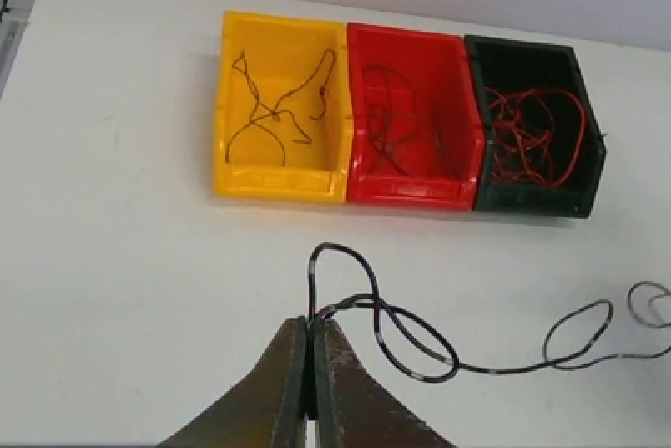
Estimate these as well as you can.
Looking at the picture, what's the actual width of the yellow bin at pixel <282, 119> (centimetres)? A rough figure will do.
about 12 centimetres
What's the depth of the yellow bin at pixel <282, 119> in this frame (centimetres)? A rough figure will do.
about 66 centimetres
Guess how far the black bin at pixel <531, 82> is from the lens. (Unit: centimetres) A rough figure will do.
about 69 centimetres
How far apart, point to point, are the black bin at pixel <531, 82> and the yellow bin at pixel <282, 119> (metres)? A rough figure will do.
about 0.27 metres
